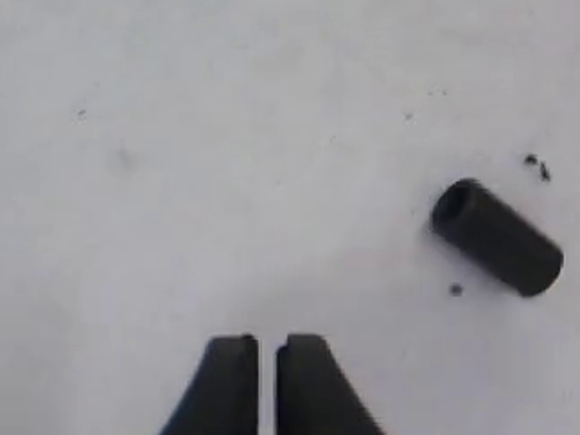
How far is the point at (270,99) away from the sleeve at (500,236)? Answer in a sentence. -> The 3D distance between the point at (270,99) and the sleeve at (500,236) comes to 77 mm.
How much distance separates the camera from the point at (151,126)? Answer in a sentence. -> From where the picture was taken, the point at (151,126) is about 229 mm away.
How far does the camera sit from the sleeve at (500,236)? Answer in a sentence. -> The camera sees the sleeve at (500,236) at a depth of 254 mm.
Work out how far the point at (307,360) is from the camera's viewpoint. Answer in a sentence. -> In camera coordinates, the point at (307,360) has a depth of 106 mm.
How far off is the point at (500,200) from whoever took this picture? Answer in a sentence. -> The point at (500,200) sits 259 mm from the camera.
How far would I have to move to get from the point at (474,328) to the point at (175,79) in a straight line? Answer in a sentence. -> Between the point at (474,328) and the point at (175,79), the distance is 116 mm.
